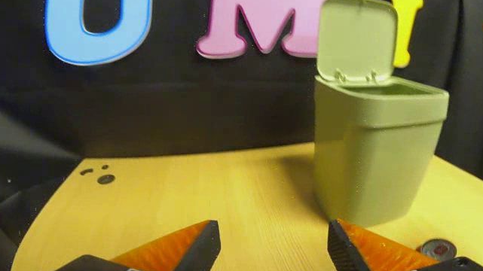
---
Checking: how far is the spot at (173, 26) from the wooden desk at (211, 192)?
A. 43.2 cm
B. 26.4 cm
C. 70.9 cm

A

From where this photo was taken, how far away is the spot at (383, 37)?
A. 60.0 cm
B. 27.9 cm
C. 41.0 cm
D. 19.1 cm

C

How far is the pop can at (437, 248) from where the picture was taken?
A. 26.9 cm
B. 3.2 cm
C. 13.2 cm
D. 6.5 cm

A

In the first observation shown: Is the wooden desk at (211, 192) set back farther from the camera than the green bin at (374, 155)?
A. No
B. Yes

B

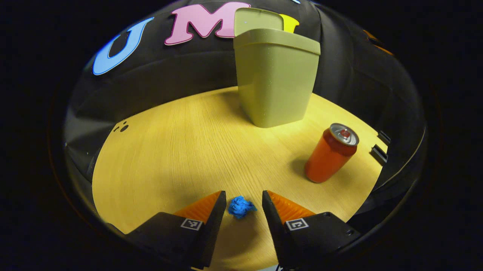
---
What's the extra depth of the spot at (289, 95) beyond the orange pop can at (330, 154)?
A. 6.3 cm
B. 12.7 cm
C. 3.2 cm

B

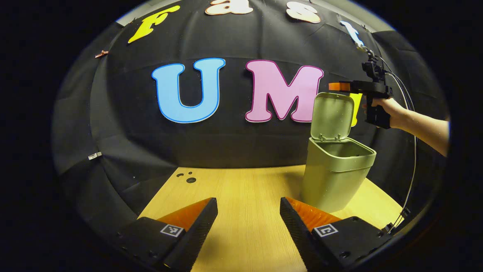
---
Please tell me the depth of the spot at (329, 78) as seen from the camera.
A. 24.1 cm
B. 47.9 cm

B

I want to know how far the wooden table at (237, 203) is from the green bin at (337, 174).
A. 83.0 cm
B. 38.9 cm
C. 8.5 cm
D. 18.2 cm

B

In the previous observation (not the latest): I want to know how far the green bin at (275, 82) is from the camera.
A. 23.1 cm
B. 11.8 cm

A

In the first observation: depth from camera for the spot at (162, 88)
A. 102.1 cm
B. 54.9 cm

B

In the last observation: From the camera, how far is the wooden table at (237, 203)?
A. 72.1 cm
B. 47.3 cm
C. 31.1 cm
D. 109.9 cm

B

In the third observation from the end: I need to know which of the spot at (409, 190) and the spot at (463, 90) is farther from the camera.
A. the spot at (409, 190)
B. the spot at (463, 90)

B

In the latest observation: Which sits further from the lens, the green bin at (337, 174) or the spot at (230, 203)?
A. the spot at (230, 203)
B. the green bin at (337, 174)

A

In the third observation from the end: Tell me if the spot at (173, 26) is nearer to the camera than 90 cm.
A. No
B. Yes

B

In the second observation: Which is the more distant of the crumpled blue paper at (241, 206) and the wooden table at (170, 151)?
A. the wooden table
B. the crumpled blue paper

A

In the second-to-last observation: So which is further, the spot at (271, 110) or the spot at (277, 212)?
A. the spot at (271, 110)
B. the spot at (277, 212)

A

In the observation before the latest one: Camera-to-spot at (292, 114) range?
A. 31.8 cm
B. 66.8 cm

A

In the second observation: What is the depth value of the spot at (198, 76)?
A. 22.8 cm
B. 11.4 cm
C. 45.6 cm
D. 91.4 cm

C

